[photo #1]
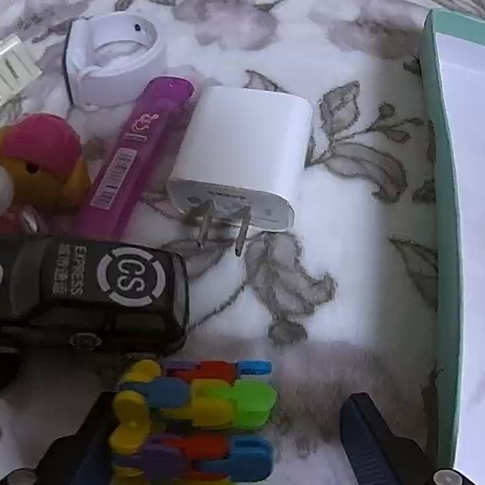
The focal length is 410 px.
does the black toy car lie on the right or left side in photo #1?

left

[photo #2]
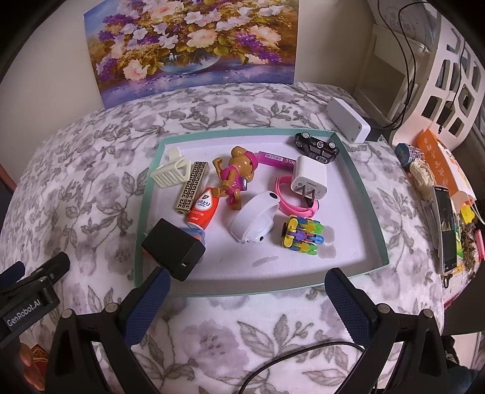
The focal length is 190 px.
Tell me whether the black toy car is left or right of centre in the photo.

right

